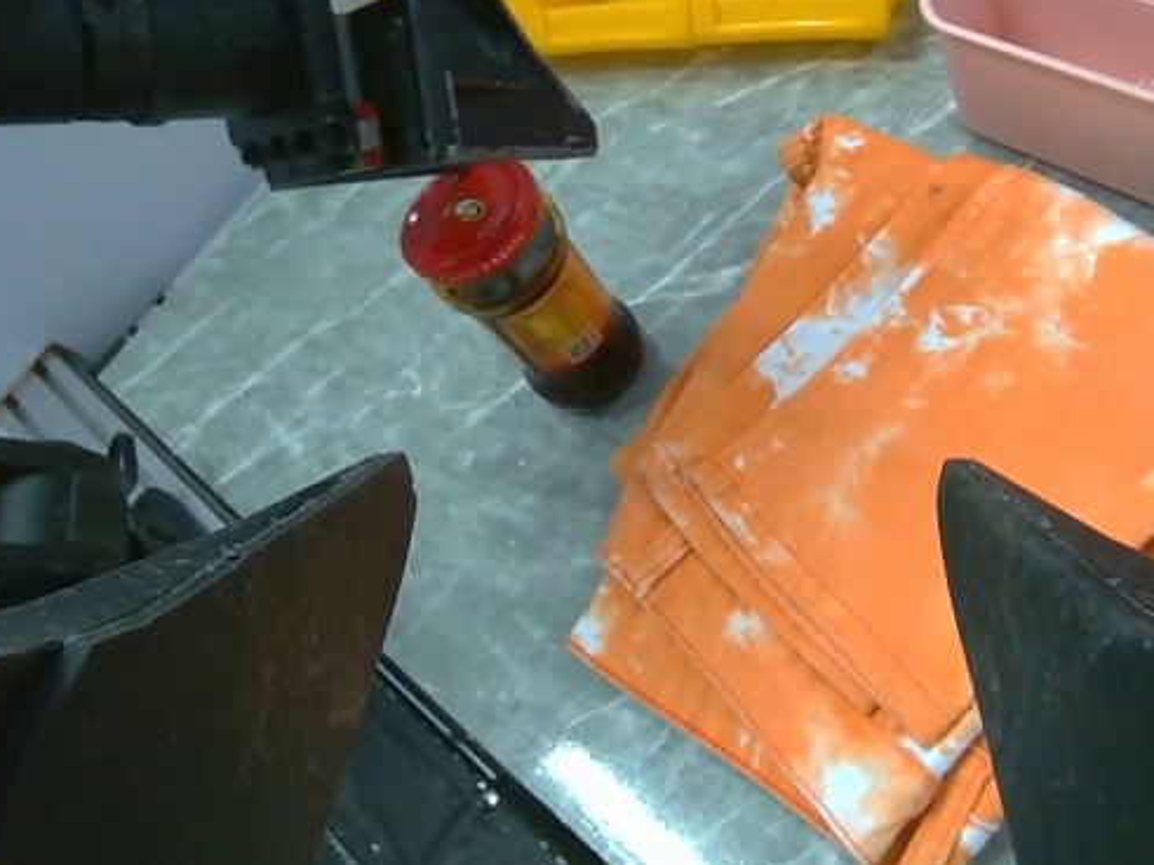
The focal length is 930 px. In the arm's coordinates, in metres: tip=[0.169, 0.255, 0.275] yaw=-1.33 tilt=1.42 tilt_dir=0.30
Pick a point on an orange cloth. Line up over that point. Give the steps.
Orange cloth: at (936, 311)
Where the gripper would land: (909, 720)
Gap right in the picture: about 0.030 m
Gap up in the picture: about 0.175 m
Picture right, in the arm's axes = (cos(yaw), sin(yaw)) = (cos(-1.33), sin(-1.33)) = (0.238, -0.971)
Picture up, in the arm's axes = (-sin(yaw), cos(yaw)) = (0.971, 0.238)
Move = gap right * picture right + gap up * picture up = 0.030 * (0.238, -0.971) + 0.175 * (0.971, 0.238) = (0.177, 0.013) m
New position = tip + move = (0.169, 0.255) + (0.177, 0.013) = (0.346, 0.268) m
Length of the move = sqrt(0.177^2 + 0.013^2) = 0.177 m
Lined up already (within 0.02 m)? 0.177 >= 0.02, so no
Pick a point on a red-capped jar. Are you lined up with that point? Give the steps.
Red-capped jar: at (482, 231)
Where the gripper would land: (909, 720)
Gap right in the picture: about -0.139 m
Gap up in the picture: about 0.184 m
Picture right, in the arm's axes = (cos(yaw), sin(yaw)) = (cos(-1.33), sin(-1.33)) = (0.238, -0.971)
Picture up, in the arm's axes = (-sin(yaw), cos(yaw)) = (0.971, 0.238)
Move = gap right * picture right + gap up * picture up = -0.139 * (0.238, -0.971) + 0.184 * (0.971, 0.238) = (0.146, 0.179) m
New position = tip + move = (0.169, 0.255) + (0.146, 0.179) = (0.315, 0.434) m
Length of the move = sqrt(0.146^2 + 0.179^2) = 0.231 m
Lined up (within 0.02 m)? 0.231 >= 0.02, so no
